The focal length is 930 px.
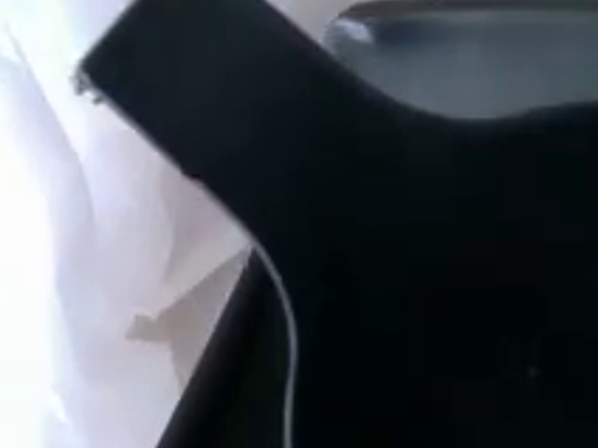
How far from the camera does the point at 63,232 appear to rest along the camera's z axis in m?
0.169

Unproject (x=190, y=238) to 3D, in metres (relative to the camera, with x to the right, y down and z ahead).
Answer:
(-0.023, 0.003, 0.210)

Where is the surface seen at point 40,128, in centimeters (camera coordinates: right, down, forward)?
(-4.6, -1.7, 17.4)

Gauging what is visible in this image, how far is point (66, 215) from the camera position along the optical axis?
0.171 m

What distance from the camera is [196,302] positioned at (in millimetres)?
210

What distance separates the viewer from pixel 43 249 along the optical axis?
0.164 metres

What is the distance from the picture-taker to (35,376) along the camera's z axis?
0.157 metres

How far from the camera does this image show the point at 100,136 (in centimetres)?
18.6

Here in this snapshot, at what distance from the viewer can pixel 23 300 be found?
0.159m

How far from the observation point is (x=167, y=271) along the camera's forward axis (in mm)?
205

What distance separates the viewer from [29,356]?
0.516 ft
